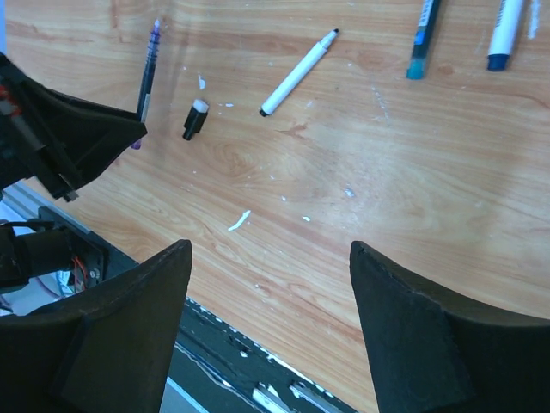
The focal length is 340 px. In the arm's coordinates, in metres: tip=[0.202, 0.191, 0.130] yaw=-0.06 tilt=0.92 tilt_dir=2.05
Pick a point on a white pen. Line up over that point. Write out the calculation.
White pen: pixel (320, 49)
Where the gripper would land: (355, 215)
Error right in the image: about -0.026 m
Error up in the image: about 0.121 m
Image right, in the arm's axes = (cos(yaw), sin(yaw)) = (cos(-0.06), sin(-0.06)) = (0.998, -0.060)
Image up, in the arm's axes = (-sin(yaw), cos(yaw)) = (0.060, 0.998)
Move = error right * image right + error up * image up = -0.026 * (0.998, -0.060) + 0.121 * (0.060, 0.998) = (-0.019, 0.122) m
Target = tip + move = (0.202, 0.191) + (-0.019, 0.122) = (0.183, 0.313) m
Distance to move = sqrt((-0.019)^2 + 0.122^2) = 0.123 m
Already lined up (within 0.02 m)? 0.123 >= 0.02, so no
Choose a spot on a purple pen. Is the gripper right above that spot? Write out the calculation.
Purple pen: pixel (155, 33)
Where the gripper would land: (355, 215)
Error right in the image: about -0.204 m
Error up in the image: about 0.167 m
Image right, in the arm's axes = (cos(yaw), sin(yaw)) = (cos(-0.06), sin(-0.06)) = (0.998, -0.060)
Image up, in the arm's axes = (-sin(yaw), cos(yaw)) = (0.060, 0.998)
Move = error right * image right + error up * image up = -0.204 * (0.998, -0.060) + 0.167 * (0.060, 0.998) = (-0.194, 0.179) m
Target = tip + move = (0.202, 0.191) + (-0.194, 0.179) = (0.008, 0.370) m
Distance to move = sqrt((-0.194)^2 + 0.179^2) = 0.264 m
Lined up (within 0.02 m)? 0.264 >= 0.02, so no
